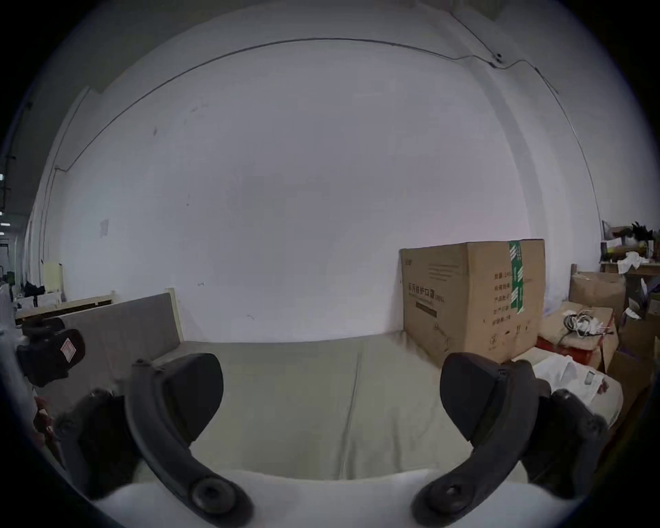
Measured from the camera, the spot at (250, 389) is 606 mm away.
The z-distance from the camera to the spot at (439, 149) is 1093 mm.
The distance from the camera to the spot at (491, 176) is 1115 mm.
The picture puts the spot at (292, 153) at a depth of 1073 mm.
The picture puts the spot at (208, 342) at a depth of 1070 mm.
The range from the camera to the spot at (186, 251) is 1062 mm.
